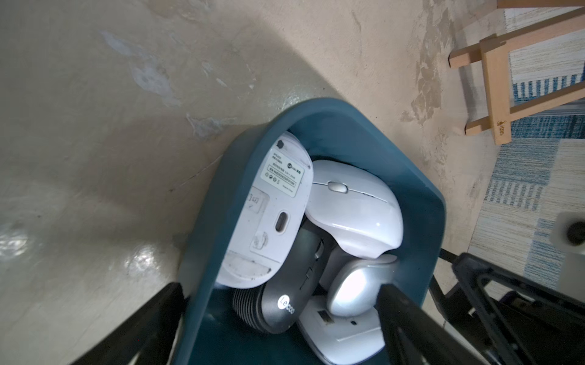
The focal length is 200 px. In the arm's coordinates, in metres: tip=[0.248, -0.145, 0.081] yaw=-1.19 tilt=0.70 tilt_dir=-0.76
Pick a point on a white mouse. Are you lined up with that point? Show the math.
White mouse: at (352, 206)
Going straight down, the gripper lands at: (261, 271)
Gap right in the picture ≈ 0.069 m
Gap up in the picture ≈ 0.022 m
Picture right, in the arm's axes = (cos(yaw), sin(yaw)) = (cos(-1.19), sin(-1.19)) = (0.372, -0.928)
Picture up, in the arm's axes = (-sin(yaw), cos(yaw)) = (0.928, 0.372)
Move = gap right × picture right + gap up × picture up = 0.069 × (0.372, -0.928) + 0.022 × (0.928, 0.372) = (0.046, -0.056) m
Goal = tip + move = (0.248, -0.145) + (0.046, -0.056) = (0.294, -0.201) m
Distance to move = √(0.046² + (-0.056)²) = 0.072 m
Lined up (within 0.02 m)? 0.072 ≥ 0.02, so no
